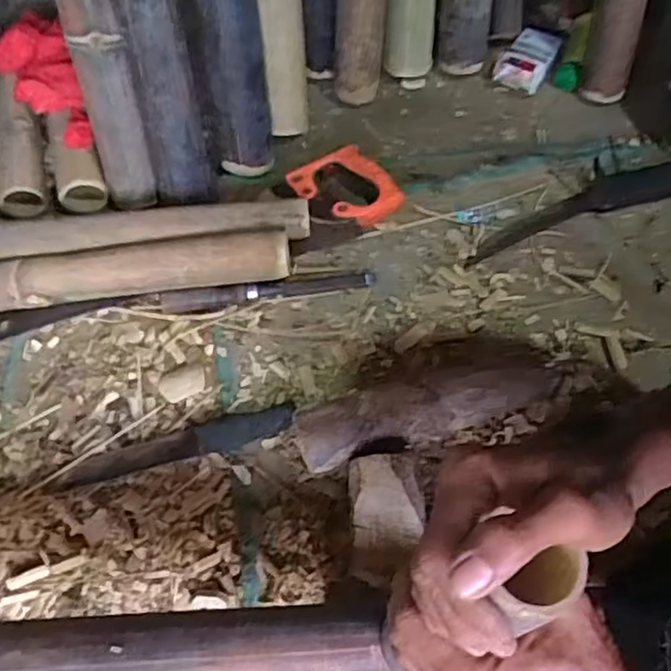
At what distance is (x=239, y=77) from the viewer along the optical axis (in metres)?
0.80

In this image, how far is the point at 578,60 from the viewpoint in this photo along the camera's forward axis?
2.858 ft

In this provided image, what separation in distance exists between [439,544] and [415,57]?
808mm

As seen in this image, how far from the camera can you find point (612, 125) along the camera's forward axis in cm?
87.1

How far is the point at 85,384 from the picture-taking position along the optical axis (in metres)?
0.76

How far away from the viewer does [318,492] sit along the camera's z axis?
0.67 meters

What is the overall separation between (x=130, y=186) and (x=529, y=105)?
515 millimetres

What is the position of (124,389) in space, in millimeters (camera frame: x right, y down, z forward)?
(-228, 59, 751)

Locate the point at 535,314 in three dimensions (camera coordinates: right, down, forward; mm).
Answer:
(222, -23, 745)

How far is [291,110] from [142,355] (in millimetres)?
366

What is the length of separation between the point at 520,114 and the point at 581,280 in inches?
10.46

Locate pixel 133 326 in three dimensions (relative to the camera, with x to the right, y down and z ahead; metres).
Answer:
(-0.229, -0.009, 0.791)

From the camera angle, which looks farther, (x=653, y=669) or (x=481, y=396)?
(x=481, y=396)

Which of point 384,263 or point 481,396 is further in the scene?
point 384,263

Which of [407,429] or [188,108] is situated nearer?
[407,429]

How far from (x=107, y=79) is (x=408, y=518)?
55.8 cm

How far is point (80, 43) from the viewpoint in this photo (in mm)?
743

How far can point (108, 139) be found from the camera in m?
0.81

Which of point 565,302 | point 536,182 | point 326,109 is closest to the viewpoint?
point 565,302

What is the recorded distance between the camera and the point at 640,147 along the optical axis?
32.77 inches

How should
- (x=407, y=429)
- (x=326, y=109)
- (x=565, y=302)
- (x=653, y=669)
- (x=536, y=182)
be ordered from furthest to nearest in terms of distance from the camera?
(x=326, y=109) → (x=536, y=182) → (x=565, y=302) → (x=407, y=429) → (x=653, y=669)

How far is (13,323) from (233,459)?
310 millimetres

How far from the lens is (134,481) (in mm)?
694
